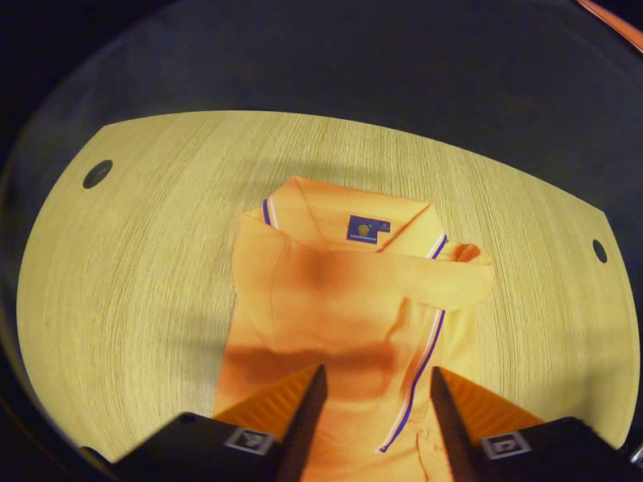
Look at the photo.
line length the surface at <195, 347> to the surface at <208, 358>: 1.6 cm
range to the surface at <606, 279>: 25.4 cm
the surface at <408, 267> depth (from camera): 21.5 cm
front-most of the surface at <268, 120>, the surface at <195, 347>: The surface at <195, 347>
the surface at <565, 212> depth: 32.1 cm
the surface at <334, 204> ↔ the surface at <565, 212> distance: 43.0 cm
